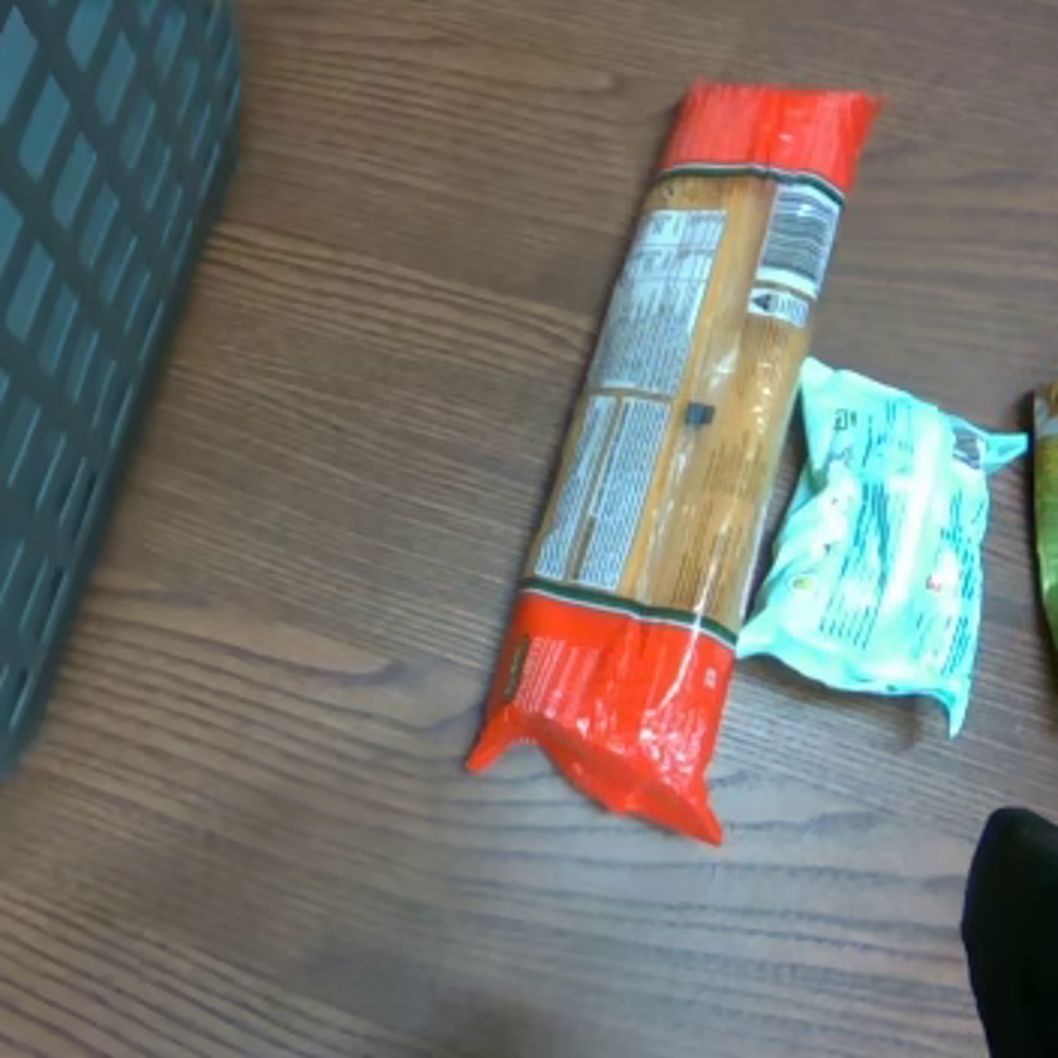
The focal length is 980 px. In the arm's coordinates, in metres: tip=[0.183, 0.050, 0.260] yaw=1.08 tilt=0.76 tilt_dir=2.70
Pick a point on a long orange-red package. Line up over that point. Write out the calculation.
Long orange-red package: pixel (617, 656)
Spot straight below the gripper: (461, 837)
Offset right in the image: about 0.053 m
Offset up in the image: about 0.059 m
Image right, in the arm's axes = (cos(yaw), sin(yaw)) = (cos(1.08), sin(1.08)) = (0.471, 0.882)
Image up, in the arm's axes = (-sin(yaw), cos(yaw)) = (-0.882, 0.471)
Move = offset right * image right + offset up * image up = 0.053 * (0.471, 0.882) + 0.059 * (-0.882, 0.471) = (-0.027, 0.075) m
Target = tip + move = (0.183, 0.050) + (-0.027, 0.075) = (0.156, 0.125) m
Length of the move = sqrt((-0.027)^2 + 0.075^2) = 0.080 m
Lined up before moving (within 0.02 m)? 0.080 >= 0.02, so no
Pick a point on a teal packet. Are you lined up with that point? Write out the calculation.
Teal packet: pixel (864, 620)
Spot straight below the gripper: (461, 837)
Offset right in the image: about 0.139 m
Offset up in the image: about 0.073 m
Image right, in the arm's axes = (cos(yaw), sin(yaw)) = (cos(1.08), sin(1.08)) = (0.471, 0.882)
Image up, in the arm's axes = (-sin(yaw), cos(yaw)) = (-0.882, 0.471)
Move = offset right * image right + offset up * image up = 0.139 * (0.471, 0.882) + 0.073 * (-0.882, 0.471) = (0.001, 0.157) m
Target = tip + move = (0.183, 0.050) + (0.001, 0.157) = (0.184, 0.207) m
Length of the move = sqrt(0.001^2 + 0.157^2) = 0.157 m
Lined up (within 0.02 m)? 0.157 >= 0.02, so no
